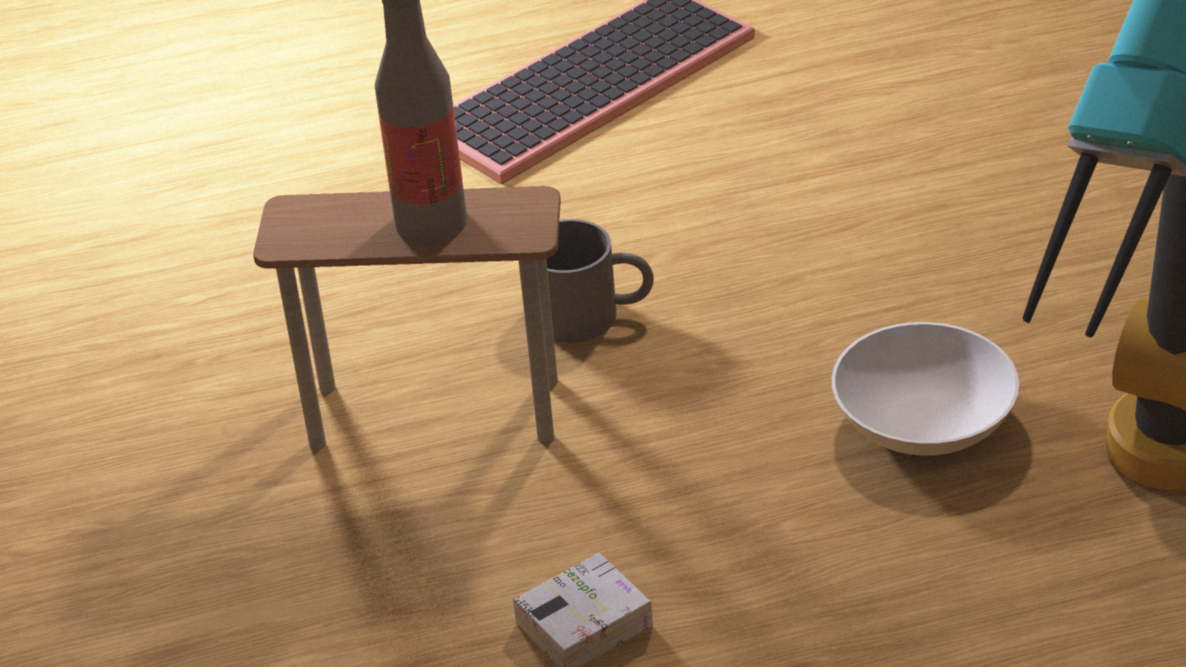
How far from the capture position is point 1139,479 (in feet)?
6.433

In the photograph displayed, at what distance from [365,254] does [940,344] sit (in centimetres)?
51.4

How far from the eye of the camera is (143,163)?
2423 millimetres

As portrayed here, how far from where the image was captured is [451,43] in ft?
8.402

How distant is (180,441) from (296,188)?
37.8cm

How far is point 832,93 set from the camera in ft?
8.006

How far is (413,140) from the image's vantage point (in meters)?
1.873

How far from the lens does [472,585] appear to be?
192.8cm

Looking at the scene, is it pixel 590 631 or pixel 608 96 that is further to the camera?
pixel 608 96

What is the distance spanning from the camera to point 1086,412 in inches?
80.33

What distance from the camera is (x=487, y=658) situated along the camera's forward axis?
1.865 meters

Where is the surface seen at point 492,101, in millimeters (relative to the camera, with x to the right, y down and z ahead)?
(-103, -238, 2438)

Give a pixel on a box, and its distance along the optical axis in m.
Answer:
[583,612], 1.857 m

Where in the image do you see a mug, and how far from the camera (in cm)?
(588, 282), 211.9 cm

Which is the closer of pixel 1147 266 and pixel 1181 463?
pixel 1181 463

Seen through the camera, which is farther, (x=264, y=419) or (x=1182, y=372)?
(x=264, y=419)

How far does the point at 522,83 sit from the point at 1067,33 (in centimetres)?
57.6

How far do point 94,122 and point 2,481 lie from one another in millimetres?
550

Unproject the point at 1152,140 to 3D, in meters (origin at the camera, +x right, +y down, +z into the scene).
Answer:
(0.361, -0.125, 1.536)
